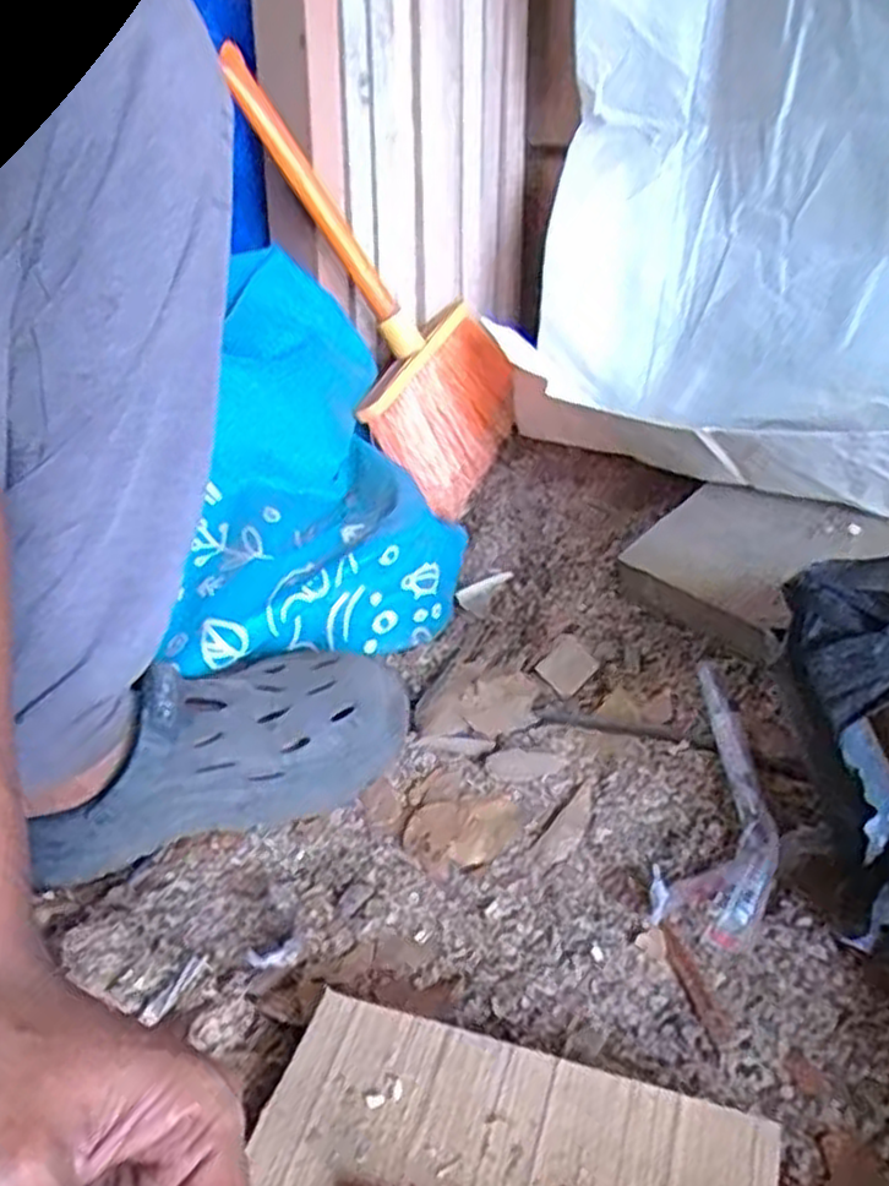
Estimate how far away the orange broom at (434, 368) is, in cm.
79.0
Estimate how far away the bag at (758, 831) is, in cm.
51.5
